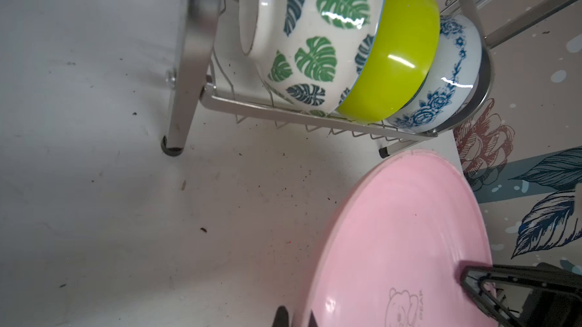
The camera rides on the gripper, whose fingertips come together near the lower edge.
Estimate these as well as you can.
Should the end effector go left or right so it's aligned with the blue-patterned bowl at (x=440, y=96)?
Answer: right
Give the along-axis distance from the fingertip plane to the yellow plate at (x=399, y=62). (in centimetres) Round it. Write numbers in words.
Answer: thirteen centimetres
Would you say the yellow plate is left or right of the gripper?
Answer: right
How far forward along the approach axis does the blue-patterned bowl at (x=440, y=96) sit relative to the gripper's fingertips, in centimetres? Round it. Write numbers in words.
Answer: seventeen centimetres
